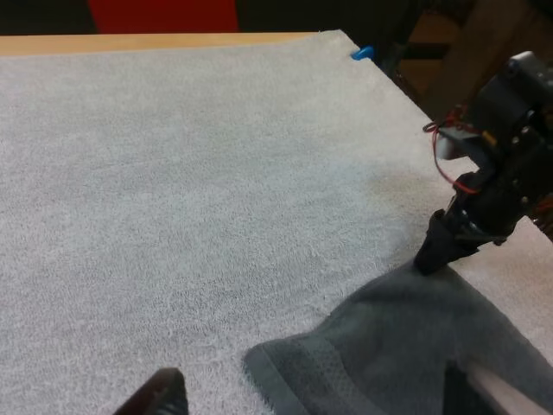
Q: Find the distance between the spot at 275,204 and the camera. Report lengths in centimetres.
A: 39.9cm
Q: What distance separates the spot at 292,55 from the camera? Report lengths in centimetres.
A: 54.7cm
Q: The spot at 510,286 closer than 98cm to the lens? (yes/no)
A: Yes
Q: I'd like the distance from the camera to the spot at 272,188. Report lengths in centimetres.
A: 40.9cm
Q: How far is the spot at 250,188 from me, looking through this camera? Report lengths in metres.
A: 0.402m
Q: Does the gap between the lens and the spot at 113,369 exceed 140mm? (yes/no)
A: Yes
